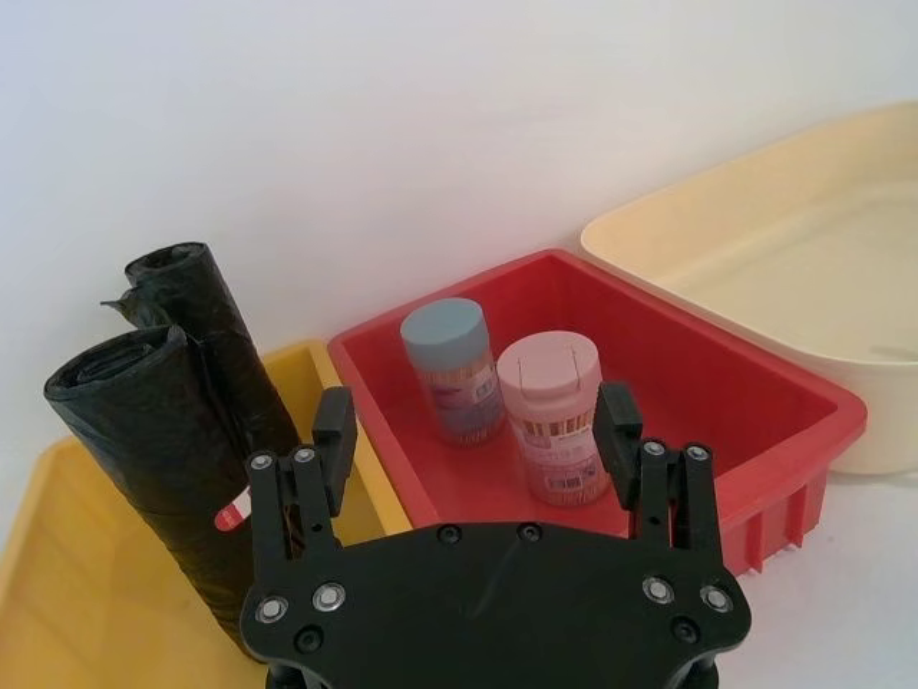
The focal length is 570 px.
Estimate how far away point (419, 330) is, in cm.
33.5
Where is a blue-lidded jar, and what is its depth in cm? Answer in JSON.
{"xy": [448, 340], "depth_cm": 31.9}
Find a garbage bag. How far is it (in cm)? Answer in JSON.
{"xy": [135, 395], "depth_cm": 18.5}
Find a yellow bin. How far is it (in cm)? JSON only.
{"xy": [101, 610], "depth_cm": 30.9}
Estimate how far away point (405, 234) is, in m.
0.385
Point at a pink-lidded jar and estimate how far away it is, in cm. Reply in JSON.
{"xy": [550, 373], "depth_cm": 27.2}
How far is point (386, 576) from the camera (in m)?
0.107
